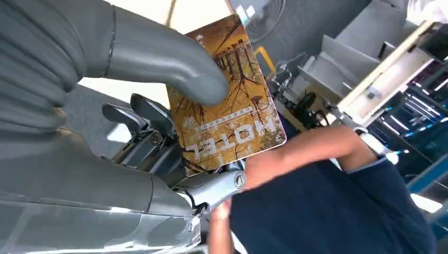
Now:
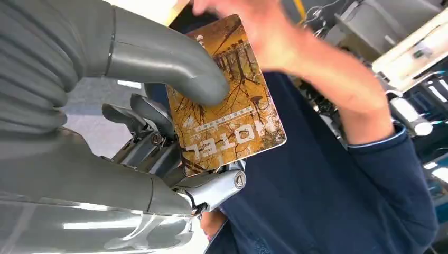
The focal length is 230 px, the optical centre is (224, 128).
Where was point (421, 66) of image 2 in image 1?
[375, 106]
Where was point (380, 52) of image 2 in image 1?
[340, 96]
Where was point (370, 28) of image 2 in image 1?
[328, 76]
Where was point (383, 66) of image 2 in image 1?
[346, 107]
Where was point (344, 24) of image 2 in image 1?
[307, 74]
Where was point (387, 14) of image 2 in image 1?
[340, 65]
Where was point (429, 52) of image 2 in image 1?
[379, 94]
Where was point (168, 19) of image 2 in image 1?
hidden
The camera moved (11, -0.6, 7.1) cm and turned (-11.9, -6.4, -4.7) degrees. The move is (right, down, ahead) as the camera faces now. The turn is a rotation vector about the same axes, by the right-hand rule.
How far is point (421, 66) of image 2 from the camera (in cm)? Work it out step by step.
In image 1: (375, 106)
Lens distortion: small
With the camera's turn undone = (375, 106) rotated by (11.9, 6.4, 4.7) degrees = (426, 67)
Disparity in x = 426 - 421 = 5 px, too small to triangulate
Estimated depth: about 220.3 cm
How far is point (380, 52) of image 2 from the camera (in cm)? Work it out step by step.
In image 1: (340, 96)
Lens distortion: small
With the camera's turn undone = (340, 96) rotated by (11.9, 6.4, 4.7) degrees = (386, 53)
Disparity in x = 386 - 380 = 6 px, too small to triangulate
Estimated depth: about 208.6 cm
